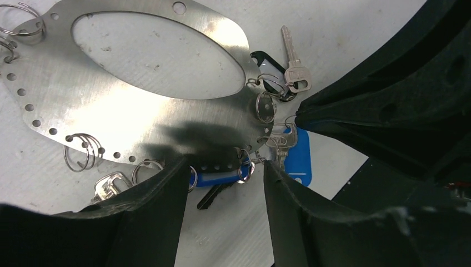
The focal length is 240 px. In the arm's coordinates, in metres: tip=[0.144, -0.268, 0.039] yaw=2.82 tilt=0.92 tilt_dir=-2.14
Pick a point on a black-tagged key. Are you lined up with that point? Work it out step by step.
Black-tagged key: at (218, 188)
Going straight down, the gripper lands at: (216, 159)
Gap right in the picture ≈ 0.002 m
Gap up in the picture ≈ -0.022 m
Picture right, in the arm's axes = (cos(yaw), sin(yaw)) = (cos(2.82), sin(2.82)) = (-0.949, 0.316)
Picture up, in the arm's axes = (-sin(yaw), cos(yaw)) = (-0.316, -0.949)
Move = gap right × picture right + gap up × picture up = 0.002 × (-0.949, 0.316) + (-0.022) × (-0.316, -0.949) = (0.005, 0.022) m
Goal = tip + move = (0.144, -0.268) + (0.005, 0.022) = (0.149, -0.246) m
Distance to move = √(0.005² + 0.022²) = 0.023 m
Lined up (within 0.02 m)? 0.023 ≥ 0.02, so no
